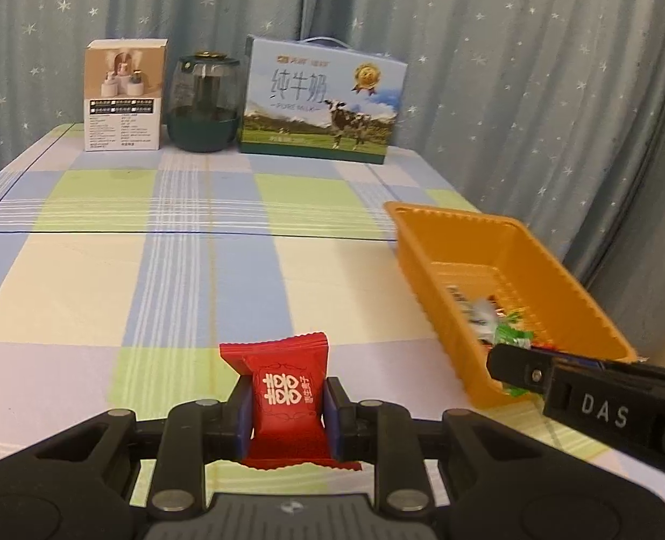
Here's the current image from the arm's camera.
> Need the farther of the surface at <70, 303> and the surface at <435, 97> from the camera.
The surface at <435, 97>
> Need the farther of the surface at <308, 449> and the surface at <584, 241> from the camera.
The surface at <584, 241>
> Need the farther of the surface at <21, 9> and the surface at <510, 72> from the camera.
The surface at <510, 72>
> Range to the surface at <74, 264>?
Roughly 0.353 m
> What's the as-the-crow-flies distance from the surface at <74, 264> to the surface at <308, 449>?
Roughly 0.347 m
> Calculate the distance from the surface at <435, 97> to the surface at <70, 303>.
Roughly 0.907 m
